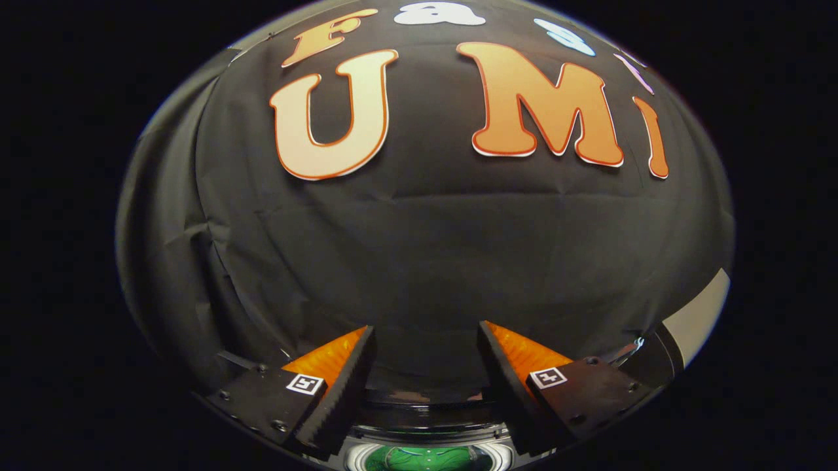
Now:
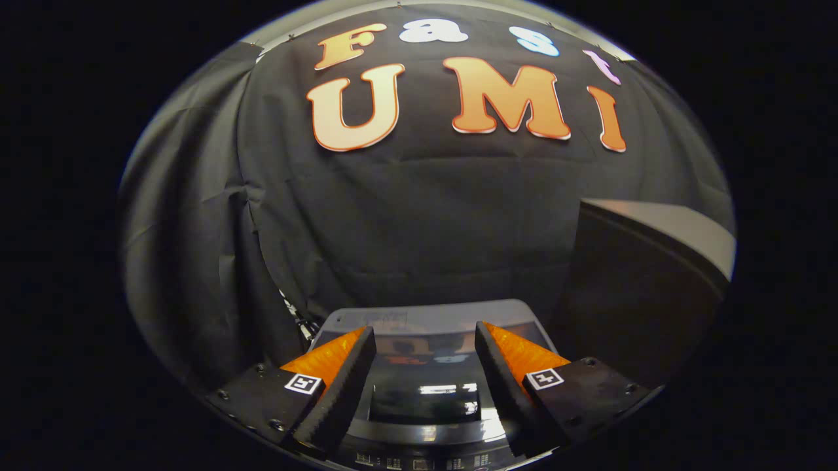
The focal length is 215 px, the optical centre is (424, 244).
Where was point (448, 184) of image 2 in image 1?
[460, 231]
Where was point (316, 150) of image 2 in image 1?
[283, 176]
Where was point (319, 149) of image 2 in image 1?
[286, 175]
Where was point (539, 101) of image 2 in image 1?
[590, 111]
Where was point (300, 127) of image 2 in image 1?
[264, 143]
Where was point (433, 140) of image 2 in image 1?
[440, 167]
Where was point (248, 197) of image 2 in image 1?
[212, 236]
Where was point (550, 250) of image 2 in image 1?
[575, 303]
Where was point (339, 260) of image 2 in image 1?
[325, 307]
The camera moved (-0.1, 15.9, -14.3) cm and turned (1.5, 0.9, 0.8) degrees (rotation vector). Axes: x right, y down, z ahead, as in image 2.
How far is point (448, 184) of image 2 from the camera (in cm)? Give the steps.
Same point in image 1: (460, 231)
Lens distortion: too large to triangulate
Depth by eye ≈ 52.8 cm
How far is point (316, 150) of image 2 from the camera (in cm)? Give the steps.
Same point in image 1: (283, 176)
Lens distortion: too large to triangulate
Depth by eye ≈ 51.6 cm
